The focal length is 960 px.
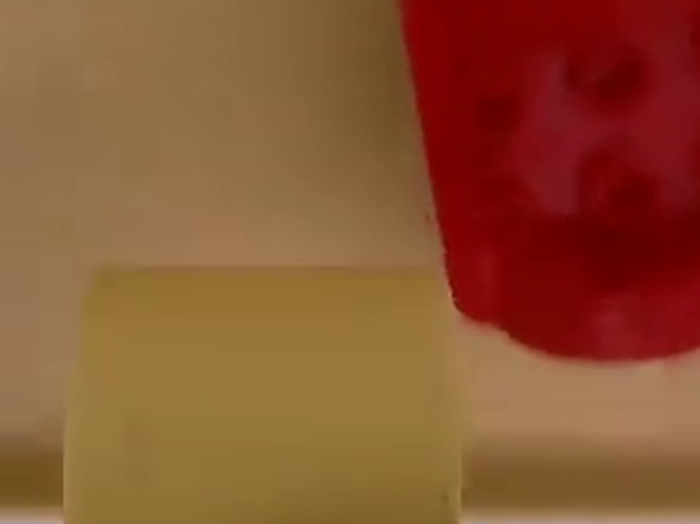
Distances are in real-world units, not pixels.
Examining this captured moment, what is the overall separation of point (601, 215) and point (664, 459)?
0.218ft

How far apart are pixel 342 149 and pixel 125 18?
3.8 centimetres

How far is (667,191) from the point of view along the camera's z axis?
4.99 inches

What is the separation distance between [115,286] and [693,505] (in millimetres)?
128

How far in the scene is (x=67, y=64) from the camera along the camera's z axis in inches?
5.44

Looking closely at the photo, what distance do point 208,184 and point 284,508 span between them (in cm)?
7.9

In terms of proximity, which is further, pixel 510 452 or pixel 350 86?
pixel 510 452

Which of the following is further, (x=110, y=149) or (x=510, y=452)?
(x=510, y=452)

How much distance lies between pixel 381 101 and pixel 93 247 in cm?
5.1

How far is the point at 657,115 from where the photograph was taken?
0.121 metres

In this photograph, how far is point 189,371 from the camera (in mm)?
79

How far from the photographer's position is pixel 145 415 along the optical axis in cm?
7.7

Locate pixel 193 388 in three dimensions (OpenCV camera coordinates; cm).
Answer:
(-1.3, 1.1, 7.9)

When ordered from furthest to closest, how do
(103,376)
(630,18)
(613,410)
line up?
1. (613,410)
2. (630,18)
3. (103,376)

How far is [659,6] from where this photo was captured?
0.113 metres

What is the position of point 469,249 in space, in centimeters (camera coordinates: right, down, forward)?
(1.6, -0.2, 13.1)

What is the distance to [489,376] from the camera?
165 millimetres

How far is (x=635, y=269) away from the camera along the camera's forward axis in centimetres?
12.6

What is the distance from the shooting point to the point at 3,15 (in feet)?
0.441

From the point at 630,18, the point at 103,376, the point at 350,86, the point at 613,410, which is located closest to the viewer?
the point at 103,376

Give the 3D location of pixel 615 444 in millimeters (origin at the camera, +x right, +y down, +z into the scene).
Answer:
(46, 32, 173)

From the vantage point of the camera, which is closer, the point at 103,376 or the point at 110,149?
the point at 103,376
